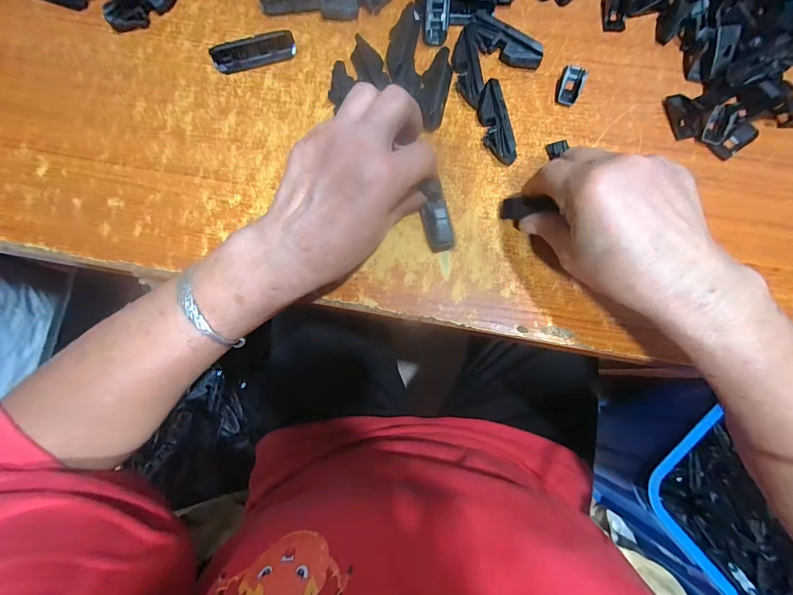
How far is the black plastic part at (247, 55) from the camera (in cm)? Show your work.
Opposite edges: (212, 62), (295, 42)
Real span ≈ 7.7 cm
Span in pixels = √((295 - 212)² + (62 - 42)²) = 85 px
Focal length ≈ 350 px
Depth = focal length · real span / span in pixels = 350 · 7.7 / 85 = 31.7 cm
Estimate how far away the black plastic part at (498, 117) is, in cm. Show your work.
Opposite edges: (488, 80), (509, 165)
Real span ≈ 7.6 cm
Span in pixels = √((509 - 488)² + (165 - 80)²) = 88 px
Depth = focal length · real span / span in pixels = 350 · 7.6 / 88 = 30.2 cm
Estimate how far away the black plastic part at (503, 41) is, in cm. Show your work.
Opposite edges: (471, 19), (542, 59)
Real span ≈ 7.4 cm
Span in pixels = √((542 - 471)² + (59 - 19)²) = 81 px
Depth = focal length · real span / span in pixels = 350 · 7.4 / 81 = 32.0 cm
